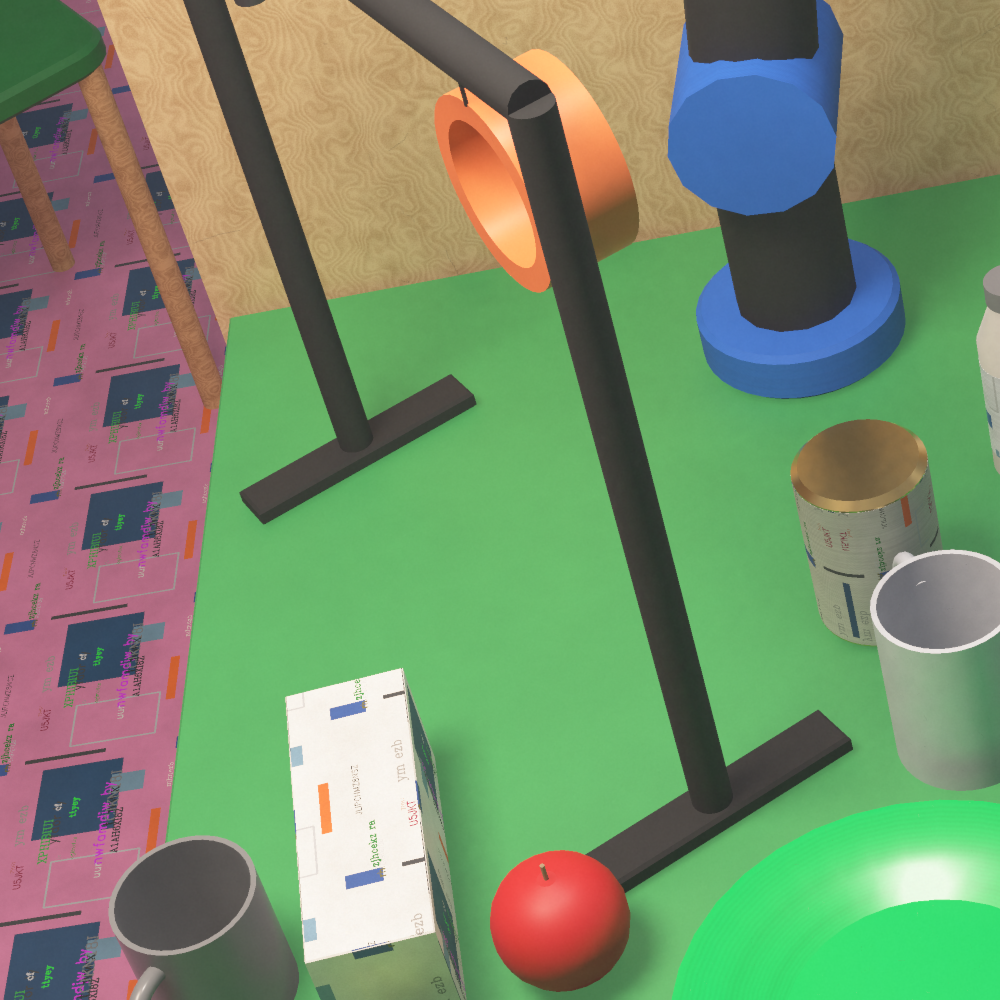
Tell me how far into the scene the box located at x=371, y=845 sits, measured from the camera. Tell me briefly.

1.38 metres, roughly.

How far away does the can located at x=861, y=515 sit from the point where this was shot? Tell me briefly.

Around 1.43 metres.

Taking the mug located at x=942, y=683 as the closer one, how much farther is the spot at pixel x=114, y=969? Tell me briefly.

0.99 metres behind.

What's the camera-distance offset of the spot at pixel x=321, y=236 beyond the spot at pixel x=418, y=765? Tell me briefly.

Approximately 0.41 metres.

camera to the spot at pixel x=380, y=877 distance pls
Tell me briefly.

1.36 metres.

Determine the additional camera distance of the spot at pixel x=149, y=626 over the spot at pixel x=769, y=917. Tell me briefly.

1.32 metres more distance.

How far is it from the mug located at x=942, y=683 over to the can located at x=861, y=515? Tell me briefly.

0.12 metres

